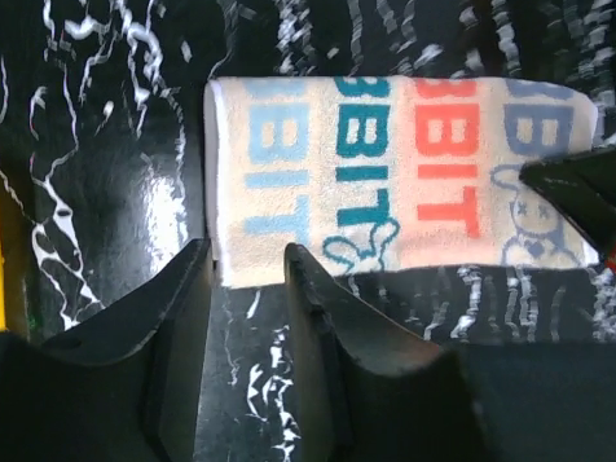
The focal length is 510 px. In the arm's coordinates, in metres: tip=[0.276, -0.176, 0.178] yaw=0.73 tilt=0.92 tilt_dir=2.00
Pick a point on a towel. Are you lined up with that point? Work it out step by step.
Towel: pixel (383, 172)
Where the gripper would land, going straight down: (150, 219)
Error right in the picture ≈ 0.147 m
Error up in the picture ≈ 0.031 m
Picture right, in the arm's axes = (cos(yaw), sin(yaw)) = (cos(0.73), sin(0.73)) = (0.745, 0.667)
Picture up, in the arm's axes = (-sin(yaw), cos(yaw)) = (-0.667, 0.745)
Move = error right × picture right + error up × picture up = 0.147 × (0.745, 0.667) + 0.031 × (-0.667, 0.745) = (0.089, 0.121) m
Goal = tip + move = (0.276, -0.176) + (0.089, 0.121) = (0.365, -0.055) m
Length of the move = √(0.089² + 0.121²) = 0.150 m
Lined up (within 0.02 m)? 0.150 ≥ 0.02, so no
